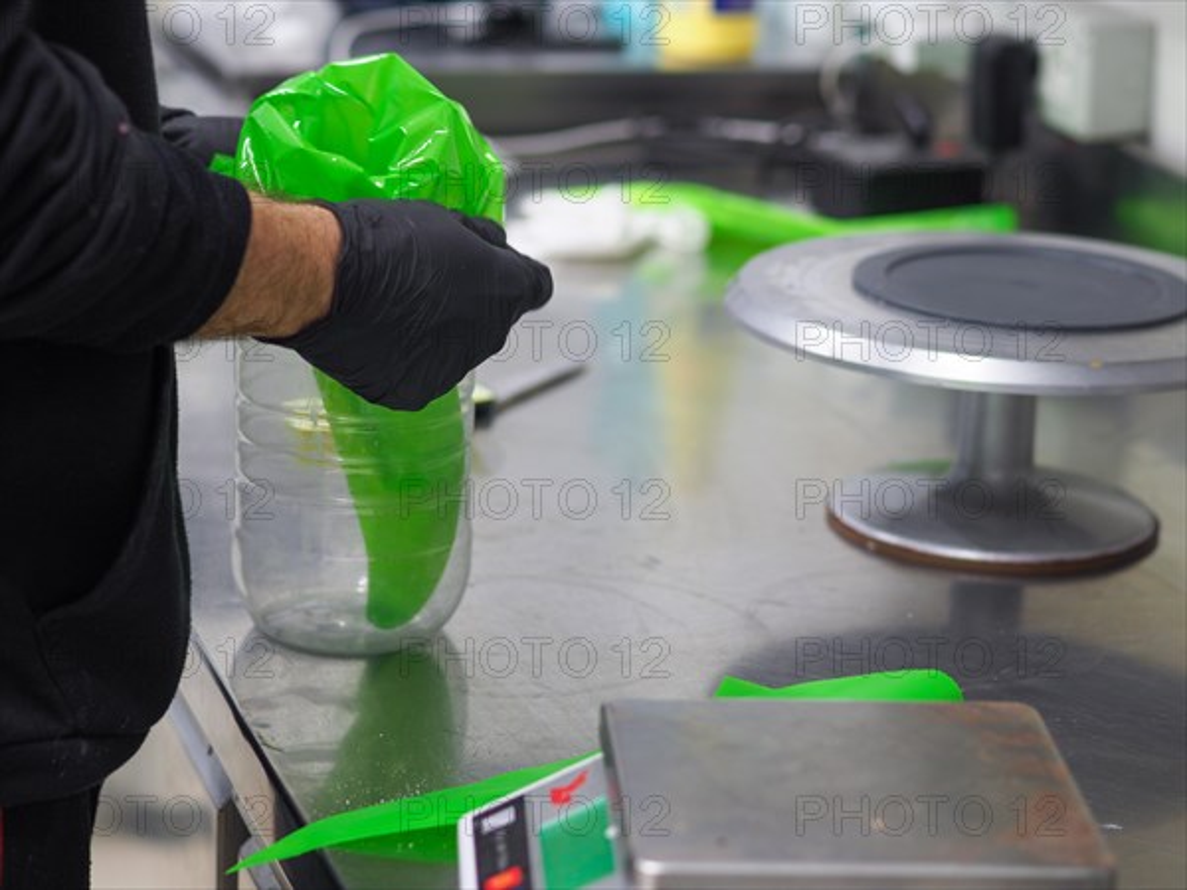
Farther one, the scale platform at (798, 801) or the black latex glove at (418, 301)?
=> the black latex glove
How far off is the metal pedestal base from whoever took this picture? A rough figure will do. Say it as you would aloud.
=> one hundred seventy-seven centimetres
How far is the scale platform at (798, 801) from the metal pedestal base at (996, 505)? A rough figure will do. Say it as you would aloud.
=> fifty-nine centimetres
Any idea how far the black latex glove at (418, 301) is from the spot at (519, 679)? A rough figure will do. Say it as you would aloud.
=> twenty-five centimetres
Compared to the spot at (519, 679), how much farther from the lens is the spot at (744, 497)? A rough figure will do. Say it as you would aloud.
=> twenty-seven centimetres
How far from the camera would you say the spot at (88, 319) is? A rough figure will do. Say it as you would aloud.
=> one hundred thirty-two centimetres
